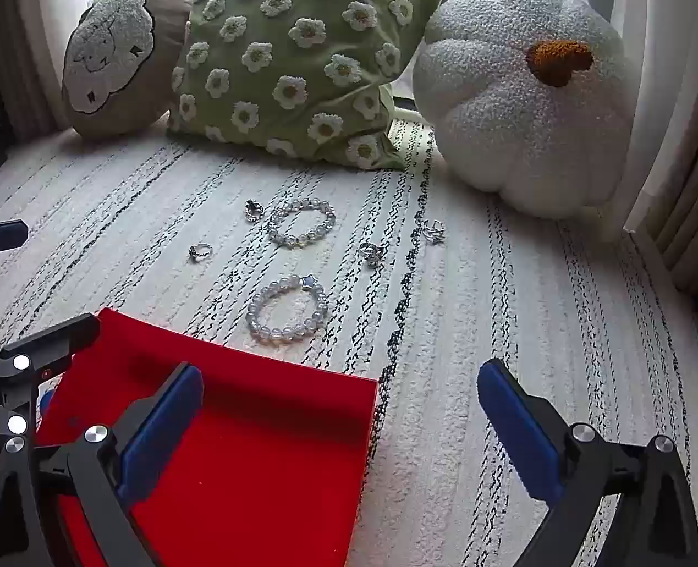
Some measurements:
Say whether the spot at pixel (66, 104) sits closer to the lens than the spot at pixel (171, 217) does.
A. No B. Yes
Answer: A
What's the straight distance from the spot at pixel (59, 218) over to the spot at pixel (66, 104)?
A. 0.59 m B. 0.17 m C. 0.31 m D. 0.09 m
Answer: C
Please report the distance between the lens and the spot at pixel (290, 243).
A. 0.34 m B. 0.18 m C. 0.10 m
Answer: A
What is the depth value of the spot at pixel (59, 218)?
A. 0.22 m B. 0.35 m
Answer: B
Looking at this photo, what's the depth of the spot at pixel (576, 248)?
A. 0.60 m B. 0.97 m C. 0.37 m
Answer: C
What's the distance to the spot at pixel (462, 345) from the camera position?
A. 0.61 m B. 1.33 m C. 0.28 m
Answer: C
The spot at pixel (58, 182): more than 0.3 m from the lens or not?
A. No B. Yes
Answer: B
